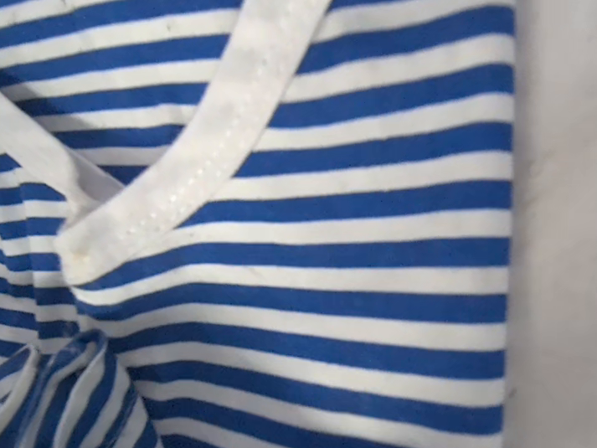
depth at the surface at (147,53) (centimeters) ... 14
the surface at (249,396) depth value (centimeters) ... 12
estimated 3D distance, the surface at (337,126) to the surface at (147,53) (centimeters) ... 5
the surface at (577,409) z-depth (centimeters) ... 10
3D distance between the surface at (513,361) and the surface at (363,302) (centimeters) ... 3
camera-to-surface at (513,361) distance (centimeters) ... 10
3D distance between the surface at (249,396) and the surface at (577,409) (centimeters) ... 7
